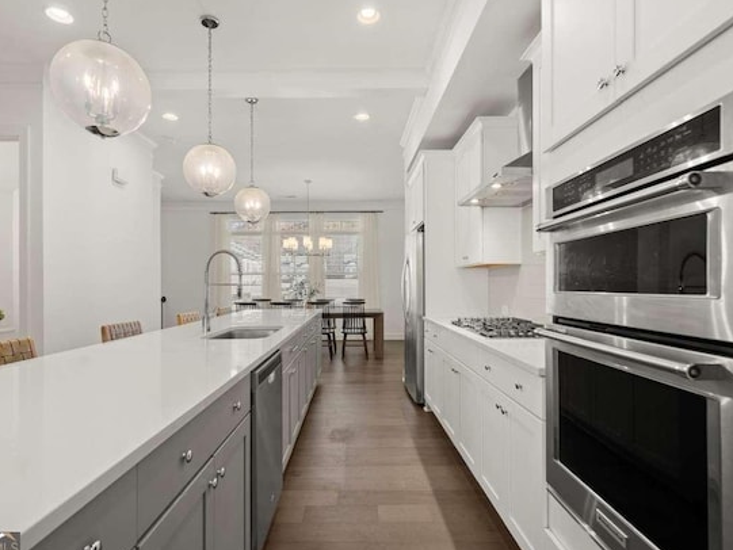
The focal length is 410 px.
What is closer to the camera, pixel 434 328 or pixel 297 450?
pixel 297 450

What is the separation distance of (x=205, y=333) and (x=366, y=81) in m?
2.52

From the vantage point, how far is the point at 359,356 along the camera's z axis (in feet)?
22.8

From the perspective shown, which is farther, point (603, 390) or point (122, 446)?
point (603, 390)

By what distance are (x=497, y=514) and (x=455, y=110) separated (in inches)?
113

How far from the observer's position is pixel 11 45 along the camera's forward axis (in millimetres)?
3187

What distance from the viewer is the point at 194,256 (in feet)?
29.8

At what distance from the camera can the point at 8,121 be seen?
347 centimetres

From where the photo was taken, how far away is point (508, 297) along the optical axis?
3407mm

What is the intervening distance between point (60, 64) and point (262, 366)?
162 cm

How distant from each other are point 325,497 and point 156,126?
14.7 ft

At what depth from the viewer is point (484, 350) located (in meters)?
2.20

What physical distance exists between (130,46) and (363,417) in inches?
142

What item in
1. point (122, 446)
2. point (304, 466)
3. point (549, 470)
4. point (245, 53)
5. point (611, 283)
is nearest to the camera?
point (122, 446)

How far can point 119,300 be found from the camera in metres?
4.59

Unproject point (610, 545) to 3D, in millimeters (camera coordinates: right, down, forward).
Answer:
(642, 710, 1082)

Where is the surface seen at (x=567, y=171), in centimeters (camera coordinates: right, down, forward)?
(69, -35, 140)

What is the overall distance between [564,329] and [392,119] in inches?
148

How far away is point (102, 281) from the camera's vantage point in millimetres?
4277

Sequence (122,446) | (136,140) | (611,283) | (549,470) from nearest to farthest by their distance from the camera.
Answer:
(122,446)
(611,283)
(549,470)
(136,140)

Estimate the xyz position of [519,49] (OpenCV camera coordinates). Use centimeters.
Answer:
(93, -137, 247)

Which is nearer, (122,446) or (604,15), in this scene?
(122,446)

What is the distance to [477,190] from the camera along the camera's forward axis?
8.73 ft
